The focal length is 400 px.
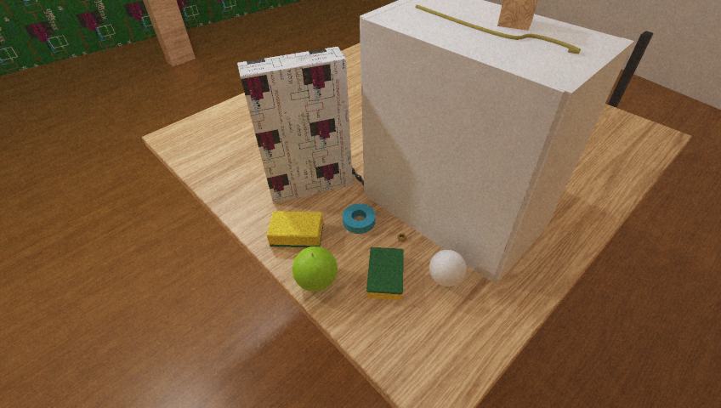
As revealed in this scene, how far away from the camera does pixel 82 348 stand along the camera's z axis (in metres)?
1.502

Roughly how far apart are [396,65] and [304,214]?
358mm

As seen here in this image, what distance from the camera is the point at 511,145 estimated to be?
557 mm

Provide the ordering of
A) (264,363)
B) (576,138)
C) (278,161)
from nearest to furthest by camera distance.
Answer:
(576,138), (278,161), (264,363)

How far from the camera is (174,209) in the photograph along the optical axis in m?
2.003

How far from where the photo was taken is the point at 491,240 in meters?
0.690

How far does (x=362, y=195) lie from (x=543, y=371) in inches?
39.41

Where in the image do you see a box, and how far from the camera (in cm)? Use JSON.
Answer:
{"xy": [300, 121], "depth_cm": 78.3}

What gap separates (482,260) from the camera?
736mm

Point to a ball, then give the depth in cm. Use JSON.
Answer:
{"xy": [447, 268], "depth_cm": 70.2}

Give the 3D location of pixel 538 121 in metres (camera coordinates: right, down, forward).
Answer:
(0.227, -0.105, 0.509)

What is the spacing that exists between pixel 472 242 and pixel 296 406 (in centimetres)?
95.8

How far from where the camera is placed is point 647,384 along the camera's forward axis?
1360 mm

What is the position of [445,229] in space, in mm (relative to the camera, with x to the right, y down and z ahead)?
(163, 50, 769)

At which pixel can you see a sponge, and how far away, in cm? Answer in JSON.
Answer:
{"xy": [295, 229], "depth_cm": 80.5}

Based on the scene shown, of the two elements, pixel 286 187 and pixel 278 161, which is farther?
pixel 286 187

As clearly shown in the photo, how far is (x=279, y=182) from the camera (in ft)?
2.861

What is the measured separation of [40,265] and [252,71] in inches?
67.70

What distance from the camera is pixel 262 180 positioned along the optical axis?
96.6 centimetres

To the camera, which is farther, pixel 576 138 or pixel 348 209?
pixel 348 209
